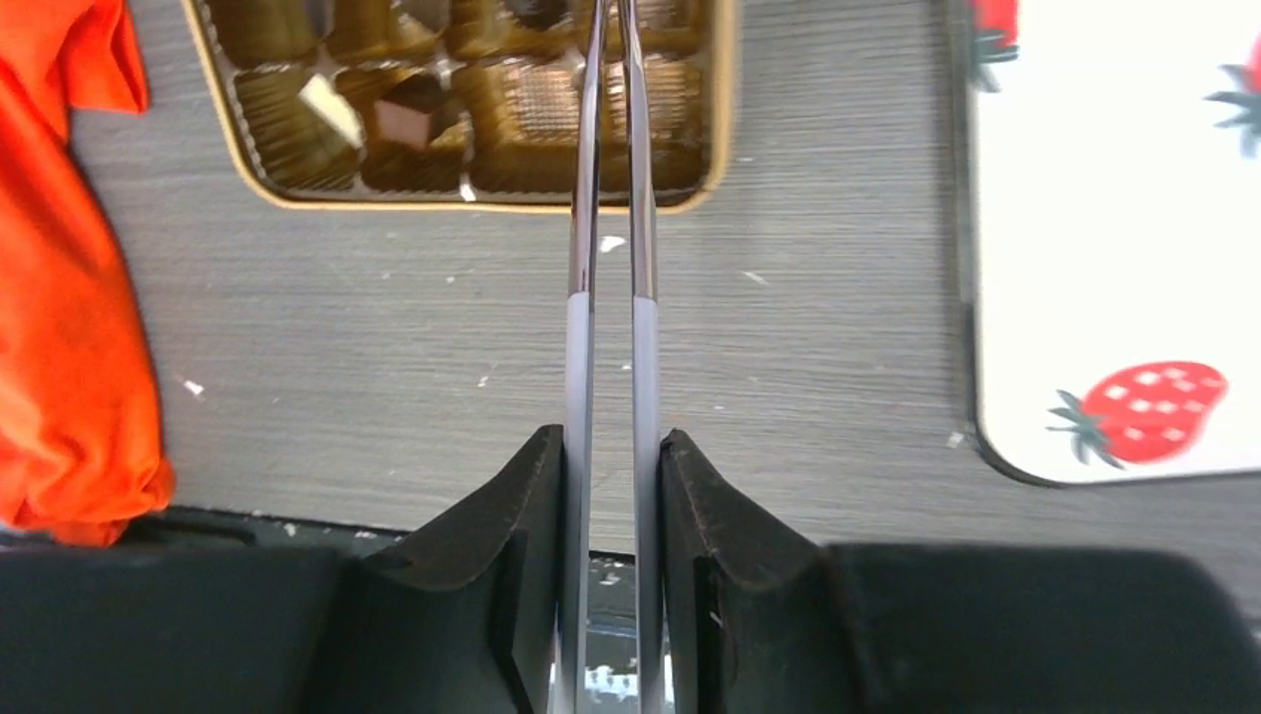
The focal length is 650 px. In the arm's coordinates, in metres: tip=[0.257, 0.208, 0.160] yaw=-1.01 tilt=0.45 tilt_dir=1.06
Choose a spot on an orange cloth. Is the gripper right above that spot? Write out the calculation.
Orange cloth: pixel (85, 469)
Spot straight below the gripper: (691, 248)
Error right in the picture ~ -0.348 m
Error up in the picture ~ -0.146 m
Picture right, in the arm's axes = (cos(yaw), sin(yaw)) = (cos(-1.01), sin(-1.01)) = (0.532, -0.847)
Picture up, in the arm's axes = (-sin(yaw), cos(yaw)) = (0.847, 0.532)
Move = error right * picture right + error up * picture up = -0.348 * (0.532, -0.847) + (-0.146) * (0.847, 0.532) = (-0.309, 0.217) m
Goal = tip + move = (0.257, 0.208) + (-0.309, 0.217) = (-0.052, 0.425) m
Length of the move = sqrt((-0.309)**2 + 0.217**2) = 0.378 m
Lined up (within 0.02 m)? 0.378 >= 0.02, so no
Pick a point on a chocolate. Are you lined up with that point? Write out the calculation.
Chocolate: pixel (418, 112)
Spot straight below the gripper: (691, 248)
Error right in the picture ~ -0.095 m
Error up in the picture ~ 0.059 m
Picture right, in the arm's axes = (cos(yaw), sin(yaw)) = (cos(-1.01), sin(-1.01)) = (0.532, -0.847)
Picture up, in the arm's axes = (-sin(yaw), cos(yaw)) = (0.847, 0.532)
Move = error right * picture right + error up * picture up = -0.095 * (0.532, -0.847) + 0.059 * (0.847, 0.532) = (-0.001, 0.112) m
Goal = tip + move = (0.257, 0.208) + (-0.001, 0.112) = (0.256, 0.320) m
Length of the move = sqrt((-0.001)**2 + 0.112**2) = 0.112 m
Lined up (within 0.02 m)? 0.112 >= 0.02, so no
